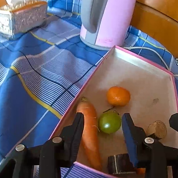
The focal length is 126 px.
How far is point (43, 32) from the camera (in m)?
0.365
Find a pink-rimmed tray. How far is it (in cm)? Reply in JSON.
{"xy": [144, 60], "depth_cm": 33.0}
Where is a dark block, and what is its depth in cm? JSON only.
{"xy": [120, 163], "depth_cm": 12.2}
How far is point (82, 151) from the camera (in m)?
0.144
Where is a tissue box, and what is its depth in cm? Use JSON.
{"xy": [21, 18], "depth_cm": 28.2}
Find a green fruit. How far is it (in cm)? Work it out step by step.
Position in the image: (110, 122)
Edges: (109, 110), (109, 134)
Span in pixels = 134 - 110 = 24 px
Actual span: about 3.4 cm
Depth = focal length * actual span / span in pixels = 126 * 3.4 / 24 = 17.8 cm
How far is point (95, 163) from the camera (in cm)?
12.5
